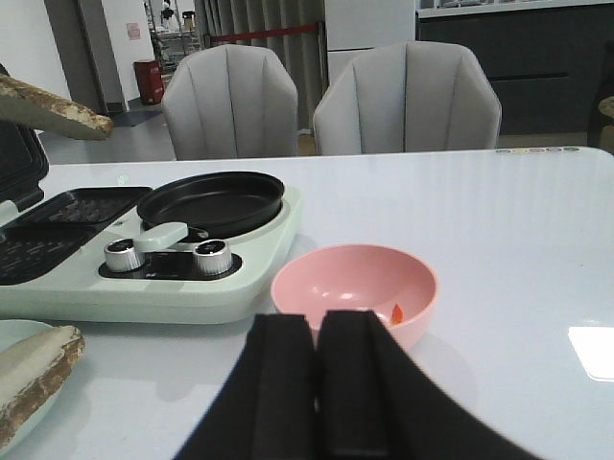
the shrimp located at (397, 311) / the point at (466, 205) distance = 291 millimeters
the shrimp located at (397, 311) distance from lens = 408 millimeters
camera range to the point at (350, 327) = 104 millimeters
